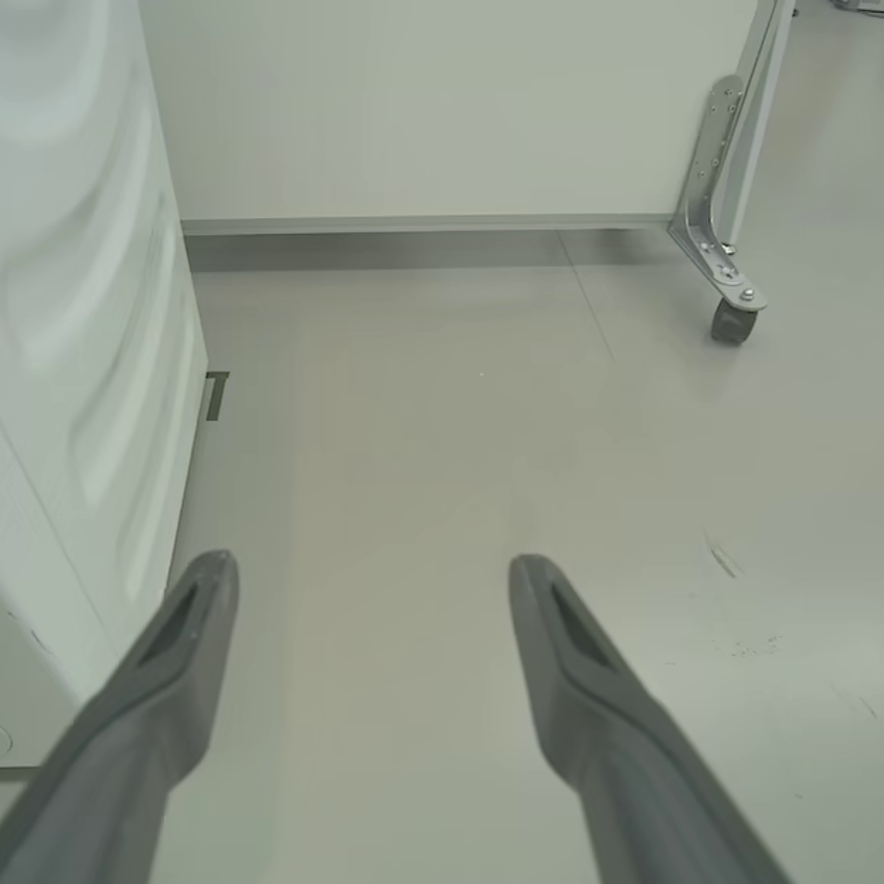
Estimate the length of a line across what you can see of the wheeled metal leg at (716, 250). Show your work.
Actual size ~ 24.8 cm
Edges: (703, 118), (725, 342)
Apparent size = sqrt((725 - 703)**2 + (342 - 118)**2) = 225 px
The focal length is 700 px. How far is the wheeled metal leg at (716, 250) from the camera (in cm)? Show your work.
Depth = focal length * actual size / apparent size = 700 * 24.8 / 225 = 77.2 cm
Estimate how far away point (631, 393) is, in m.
0.712
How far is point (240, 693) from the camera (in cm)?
48.7
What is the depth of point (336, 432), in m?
0.669
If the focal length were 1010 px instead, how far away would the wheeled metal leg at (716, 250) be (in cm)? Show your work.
Depth = focal length * actual size / apparent size = 1010 * 24.8 / 225 = 111.3 cm
